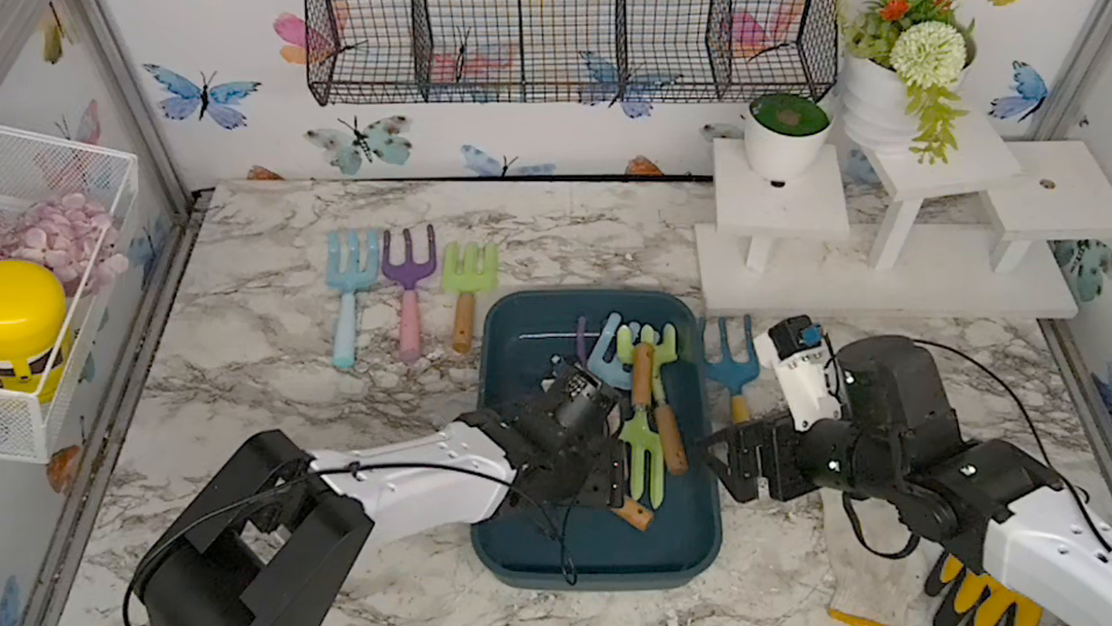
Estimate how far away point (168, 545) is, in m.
0.498
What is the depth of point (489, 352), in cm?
98.6
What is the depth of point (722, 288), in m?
1.123
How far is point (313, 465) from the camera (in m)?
0.521
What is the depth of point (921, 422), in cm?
62.5
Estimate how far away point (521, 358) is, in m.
1.061
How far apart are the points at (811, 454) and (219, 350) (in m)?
0.725
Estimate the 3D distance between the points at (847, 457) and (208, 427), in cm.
70.6
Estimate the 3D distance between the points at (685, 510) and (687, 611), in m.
0.104
